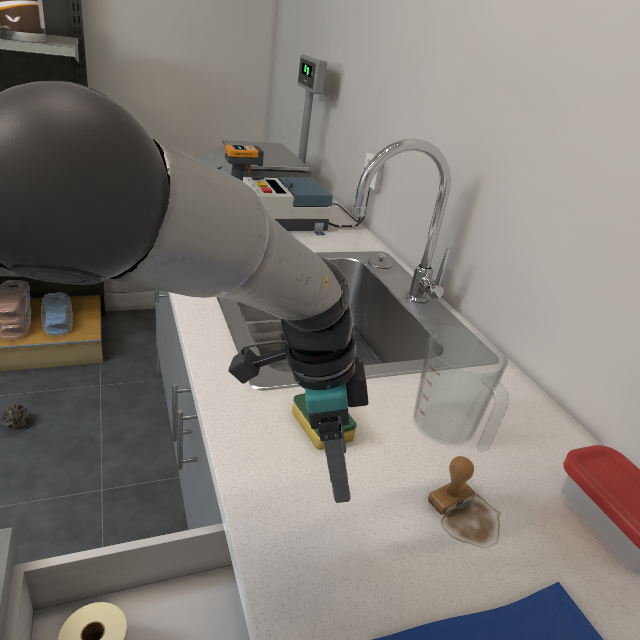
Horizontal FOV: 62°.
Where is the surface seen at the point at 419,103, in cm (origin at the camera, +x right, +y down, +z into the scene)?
(24.6, -53.6, 131.2)

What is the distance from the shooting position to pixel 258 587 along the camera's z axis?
0.58m

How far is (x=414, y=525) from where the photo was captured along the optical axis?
2.227 ft

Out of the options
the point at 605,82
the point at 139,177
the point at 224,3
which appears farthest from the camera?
the point at 224,3

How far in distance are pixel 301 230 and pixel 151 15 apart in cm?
131.8

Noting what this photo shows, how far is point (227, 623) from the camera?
0.68 meters

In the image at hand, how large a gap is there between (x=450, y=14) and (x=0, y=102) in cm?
120.5

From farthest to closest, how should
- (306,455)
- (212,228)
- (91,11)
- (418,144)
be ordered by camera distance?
(91,11) → (418,144) → (306,455) → (212,228)

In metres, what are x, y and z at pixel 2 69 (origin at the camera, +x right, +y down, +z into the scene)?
(-1.216, -0.959, 2.028)

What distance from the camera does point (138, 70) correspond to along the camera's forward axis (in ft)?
7.30

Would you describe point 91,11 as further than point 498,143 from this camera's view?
Yes

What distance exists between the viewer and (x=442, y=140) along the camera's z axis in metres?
1.23

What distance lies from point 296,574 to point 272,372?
0.38 m

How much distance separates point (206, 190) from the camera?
0.876 ft

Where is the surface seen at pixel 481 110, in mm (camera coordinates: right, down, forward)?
(335, -434, 1098)

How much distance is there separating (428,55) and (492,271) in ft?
1.85

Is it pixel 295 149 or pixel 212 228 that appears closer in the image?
pixel 212 228

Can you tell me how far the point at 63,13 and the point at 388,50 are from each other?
1357 mm

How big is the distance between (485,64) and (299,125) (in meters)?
1.16

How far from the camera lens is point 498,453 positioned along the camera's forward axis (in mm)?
818

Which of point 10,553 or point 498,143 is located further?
point 498,143

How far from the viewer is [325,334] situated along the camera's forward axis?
19.45 inches

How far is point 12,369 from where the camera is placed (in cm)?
222.0
